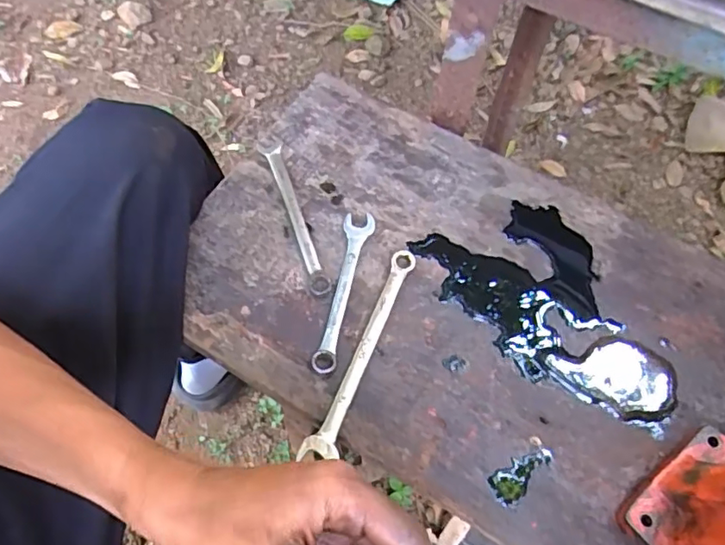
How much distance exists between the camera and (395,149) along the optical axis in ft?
1.705

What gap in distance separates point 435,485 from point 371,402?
7.1 centimetres

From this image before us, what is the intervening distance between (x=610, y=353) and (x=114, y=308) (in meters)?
0.359

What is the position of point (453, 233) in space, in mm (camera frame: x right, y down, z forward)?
(76, -33, 481)

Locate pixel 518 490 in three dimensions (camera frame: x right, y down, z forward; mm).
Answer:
(107, 149, 390)

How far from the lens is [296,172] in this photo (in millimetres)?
507

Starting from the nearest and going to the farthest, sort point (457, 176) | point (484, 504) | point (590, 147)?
point (484, 504) → point (457, 176) → point (590, 147)

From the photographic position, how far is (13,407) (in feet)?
0.901

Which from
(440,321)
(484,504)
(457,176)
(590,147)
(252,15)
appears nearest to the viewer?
(484,504)

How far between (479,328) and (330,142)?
21.7 cm

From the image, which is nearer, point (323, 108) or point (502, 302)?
point (502, 302)

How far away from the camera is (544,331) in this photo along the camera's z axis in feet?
1.449

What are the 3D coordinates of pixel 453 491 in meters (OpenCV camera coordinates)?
(0.062, 0.150, 0.388)

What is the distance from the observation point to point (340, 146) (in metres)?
0.521

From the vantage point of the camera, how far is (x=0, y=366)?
288 millimetres

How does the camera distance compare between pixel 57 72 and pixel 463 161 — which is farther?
pixel 57 72

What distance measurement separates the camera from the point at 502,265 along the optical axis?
0.471 m

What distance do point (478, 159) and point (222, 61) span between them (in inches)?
32.56

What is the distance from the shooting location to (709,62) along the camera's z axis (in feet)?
1.277

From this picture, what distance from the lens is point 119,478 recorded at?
259mm

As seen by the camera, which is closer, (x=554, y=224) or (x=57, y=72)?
(x=554, y=224)

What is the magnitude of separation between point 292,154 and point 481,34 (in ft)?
0.610

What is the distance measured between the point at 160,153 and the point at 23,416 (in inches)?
7.35
